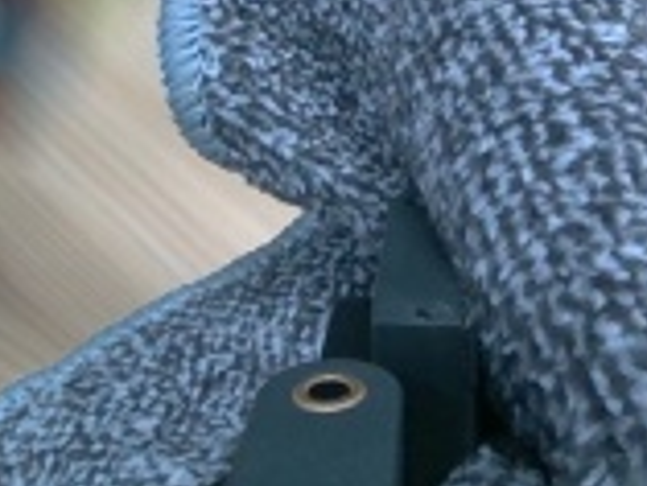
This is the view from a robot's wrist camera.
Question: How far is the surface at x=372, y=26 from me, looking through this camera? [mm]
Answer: 102 mm

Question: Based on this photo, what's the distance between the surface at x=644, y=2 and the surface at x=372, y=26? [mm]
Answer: 32 mm

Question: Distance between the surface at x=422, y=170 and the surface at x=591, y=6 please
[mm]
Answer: 25 mm

